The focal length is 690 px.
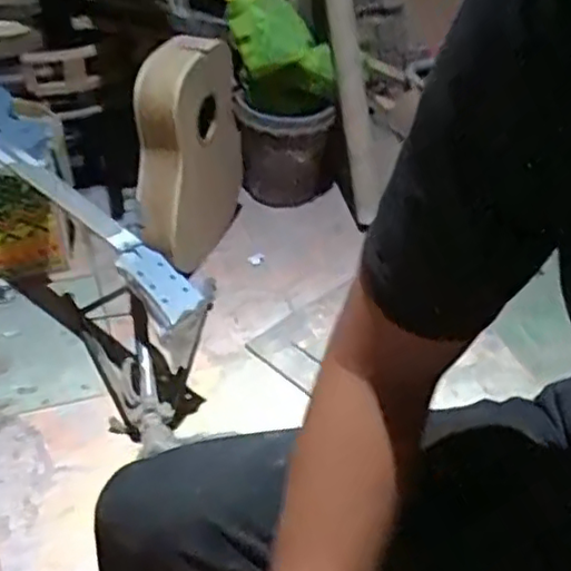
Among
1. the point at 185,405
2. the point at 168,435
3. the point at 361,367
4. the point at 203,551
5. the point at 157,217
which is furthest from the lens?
the point at 157,217

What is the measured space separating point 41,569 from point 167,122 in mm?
802

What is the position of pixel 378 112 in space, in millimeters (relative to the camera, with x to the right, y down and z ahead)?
(242, -447, 1778)

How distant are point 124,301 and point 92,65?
621 mm

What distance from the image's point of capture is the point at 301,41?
1643 mm

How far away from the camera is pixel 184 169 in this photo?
143.6 centimetres

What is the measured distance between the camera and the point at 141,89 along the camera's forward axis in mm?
1260

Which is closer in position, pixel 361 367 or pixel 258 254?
pixel 361 367

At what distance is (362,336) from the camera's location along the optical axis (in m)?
0.41

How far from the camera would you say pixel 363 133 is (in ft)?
5.40

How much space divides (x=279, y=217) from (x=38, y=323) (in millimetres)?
686

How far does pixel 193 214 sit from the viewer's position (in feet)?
5.06

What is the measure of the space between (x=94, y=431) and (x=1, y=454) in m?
0.15

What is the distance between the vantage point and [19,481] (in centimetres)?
114.3

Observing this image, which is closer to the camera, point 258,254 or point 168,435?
point 168,435

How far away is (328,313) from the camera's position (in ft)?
4.90

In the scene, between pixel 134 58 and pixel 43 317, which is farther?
pixel 134 58

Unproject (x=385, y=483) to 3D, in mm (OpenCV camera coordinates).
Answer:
(58, 114, 401)

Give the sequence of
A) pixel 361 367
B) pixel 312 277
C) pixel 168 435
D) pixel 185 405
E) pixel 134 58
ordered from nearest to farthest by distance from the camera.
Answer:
1. pixel 361 367
2. pixel 168 435
3. pixel 185 405
4. pixel 312 277
5. pixel 134 58

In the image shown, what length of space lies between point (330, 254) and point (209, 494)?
3.866ft

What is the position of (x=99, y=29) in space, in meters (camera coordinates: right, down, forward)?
(-0.443, -0.610, 1.629)

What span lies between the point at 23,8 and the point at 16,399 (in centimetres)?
89.9

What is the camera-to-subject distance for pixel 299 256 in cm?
171.7
